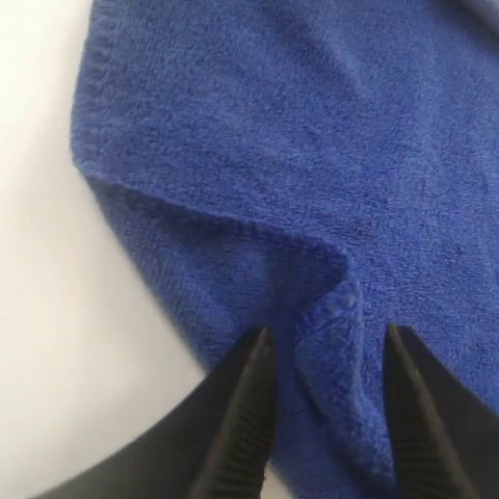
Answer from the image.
Reaching the blue towel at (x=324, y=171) means the fingers travel 0.1 cm left, 3.2 cm up and 5.5 cm forward.
